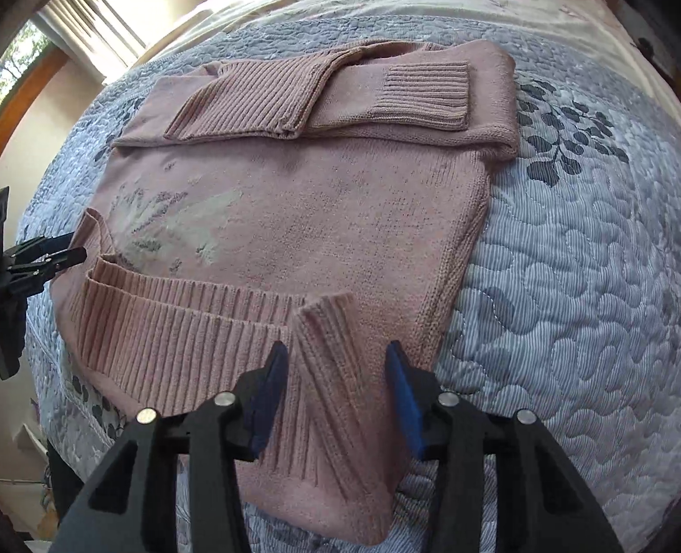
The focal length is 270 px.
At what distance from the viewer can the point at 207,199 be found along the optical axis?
196 mm

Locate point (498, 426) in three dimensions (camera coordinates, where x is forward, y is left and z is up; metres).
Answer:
(0.065, -0.050, -0.047)

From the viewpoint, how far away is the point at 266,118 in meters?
0.192

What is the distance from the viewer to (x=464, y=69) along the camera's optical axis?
0.159 metres

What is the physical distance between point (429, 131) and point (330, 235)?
10.5 cm

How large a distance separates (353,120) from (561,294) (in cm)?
18.1

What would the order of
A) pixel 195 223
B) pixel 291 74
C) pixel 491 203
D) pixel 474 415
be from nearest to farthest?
pixel 474 415 → pixel 491 203 → pixel 195 223 → pixel 291 74

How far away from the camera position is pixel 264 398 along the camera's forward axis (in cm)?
8.6

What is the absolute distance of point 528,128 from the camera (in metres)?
0.156

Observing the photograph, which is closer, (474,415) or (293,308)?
(474,415)

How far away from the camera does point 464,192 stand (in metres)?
0.140

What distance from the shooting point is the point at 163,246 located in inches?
7.43

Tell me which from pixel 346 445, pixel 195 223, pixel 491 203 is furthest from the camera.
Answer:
pixel 195 223

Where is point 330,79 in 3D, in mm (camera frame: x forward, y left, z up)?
(210, 8, 188)

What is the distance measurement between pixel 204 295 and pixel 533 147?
259 mm

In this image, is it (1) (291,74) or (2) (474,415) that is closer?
(2) (474,415)

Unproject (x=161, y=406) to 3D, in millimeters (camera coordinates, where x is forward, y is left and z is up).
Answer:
(134, 117, -84)

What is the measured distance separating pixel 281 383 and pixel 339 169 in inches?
5.63

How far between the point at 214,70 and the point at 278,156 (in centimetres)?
24.6

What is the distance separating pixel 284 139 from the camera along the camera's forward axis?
0.196 m

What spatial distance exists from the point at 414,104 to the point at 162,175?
248mm

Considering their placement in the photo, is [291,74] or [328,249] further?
[291,74]

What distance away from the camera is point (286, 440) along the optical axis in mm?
116
